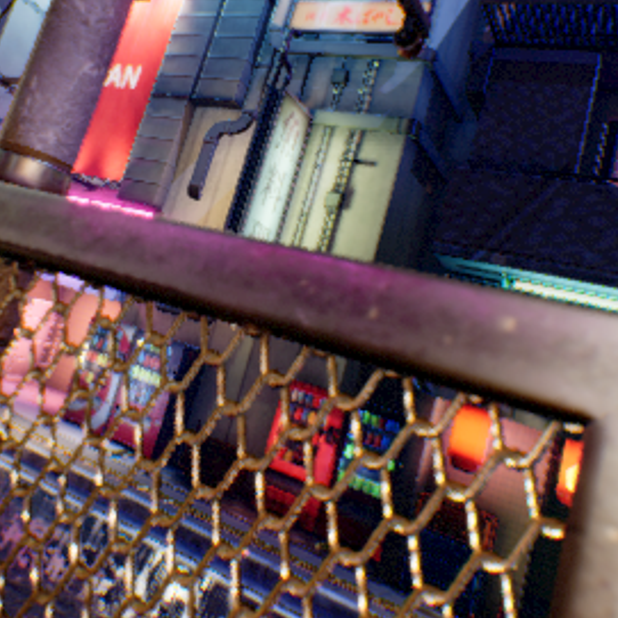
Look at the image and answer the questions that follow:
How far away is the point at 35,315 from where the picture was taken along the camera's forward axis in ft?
59.5

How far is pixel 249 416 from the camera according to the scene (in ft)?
44.8

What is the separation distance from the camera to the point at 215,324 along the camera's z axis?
14.2m

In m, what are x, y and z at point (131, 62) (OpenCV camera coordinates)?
(-4.20, -5.81, 16.10)

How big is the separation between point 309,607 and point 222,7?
16.4 m

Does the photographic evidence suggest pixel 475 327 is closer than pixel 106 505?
Yes

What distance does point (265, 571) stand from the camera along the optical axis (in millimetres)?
9139

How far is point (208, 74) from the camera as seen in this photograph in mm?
14893

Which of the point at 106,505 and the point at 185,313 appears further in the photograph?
the point at 106,505

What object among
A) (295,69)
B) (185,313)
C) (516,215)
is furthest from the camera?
(295,69)

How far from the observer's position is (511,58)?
397 inches

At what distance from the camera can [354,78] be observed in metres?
14.1

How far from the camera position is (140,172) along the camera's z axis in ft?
49.4

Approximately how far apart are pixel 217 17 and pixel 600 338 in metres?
16.2

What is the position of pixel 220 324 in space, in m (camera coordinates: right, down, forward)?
(-1.78, 0.23, 14.21)

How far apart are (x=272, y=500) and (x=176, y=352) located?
304 cm

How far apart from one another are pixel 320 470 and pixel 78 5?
1085 cm

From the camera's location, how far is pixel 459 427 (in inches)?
414

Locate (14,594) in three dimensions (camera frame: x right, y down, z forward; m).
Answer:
(-2.46, 2.30, 6.23)

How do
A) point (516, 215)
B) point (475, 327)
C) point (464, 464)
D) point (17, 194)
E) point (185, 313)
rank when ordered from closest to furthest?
1. point (475, 327)
2. point (185, 313)
3. point (17, 194)
4. point (516, 215)
5. point (464, 464)

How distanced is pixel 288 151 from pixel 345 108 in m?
1.61

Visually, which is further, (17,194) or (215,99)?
(215,99)

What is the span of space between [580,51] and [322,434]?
6725mm
